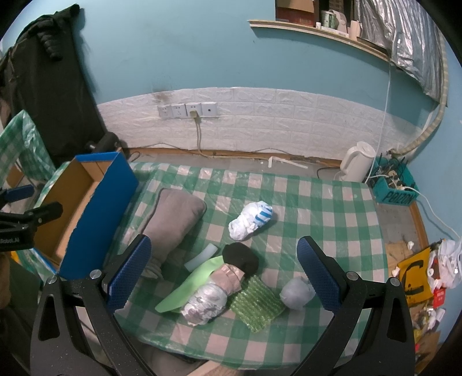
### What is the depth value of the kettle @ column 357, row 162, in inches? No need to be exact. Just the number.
27

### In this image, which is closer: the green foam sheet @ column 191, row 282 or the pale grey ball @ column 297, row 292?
pale grey ball

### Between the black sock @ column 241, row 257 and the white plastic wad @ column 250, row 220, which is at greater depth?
white plastic wad

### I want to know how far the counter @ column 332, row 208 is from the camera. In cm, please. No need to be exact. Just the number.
36

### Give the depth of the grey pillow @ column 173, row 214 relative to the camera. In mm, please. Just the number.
333

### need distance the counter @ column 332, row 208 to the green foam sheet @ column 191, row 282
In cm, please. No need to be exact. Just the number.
34

